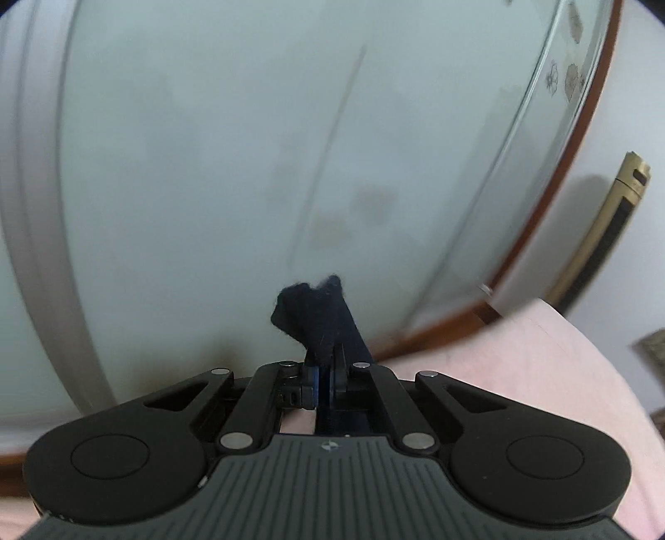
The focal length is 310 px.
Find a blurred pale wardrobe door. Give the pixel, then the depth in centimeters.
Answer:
(248, 145), 28.8 centimeters

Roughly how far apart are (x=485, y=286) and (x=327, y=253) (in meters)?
1.08

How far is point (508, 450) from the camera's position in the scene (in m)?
0.05

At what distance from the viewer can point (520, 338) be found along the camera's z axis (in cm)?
38.3

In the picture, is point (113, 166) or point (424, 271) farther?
point (424, 271)

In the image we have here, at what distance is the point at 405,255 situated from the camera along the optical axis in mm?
618

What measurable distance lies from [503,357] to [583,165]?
119.5 centimetres

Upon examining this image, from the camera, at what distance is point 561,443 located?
0.05 meters

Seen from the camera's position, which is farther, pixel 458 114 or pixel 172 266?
pixel 458 114

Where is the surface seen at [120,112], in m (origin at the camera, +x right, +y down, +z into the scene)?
(-0.171, -0.138, 0.184)

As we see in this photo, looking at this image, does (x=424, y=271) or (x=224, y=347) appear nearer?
(x=224, y=347)

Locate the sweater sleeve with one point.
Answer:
(309, 308)

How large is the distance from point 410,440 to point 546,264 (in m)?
1.44

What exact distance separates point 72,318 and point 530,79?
35.57 inches

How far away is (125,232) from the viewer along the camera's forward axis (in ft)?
0.84

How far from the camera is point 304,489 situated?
4.7 centimetres

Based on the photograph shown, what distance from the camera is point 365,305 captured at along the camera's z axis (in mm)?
647

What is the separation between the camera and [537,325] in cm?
43.5

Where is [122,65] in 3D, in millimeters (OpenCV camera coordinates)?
(-162, -170, 158)

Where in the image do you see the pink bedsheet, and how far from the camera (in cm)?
(519,373), 31.9 cm
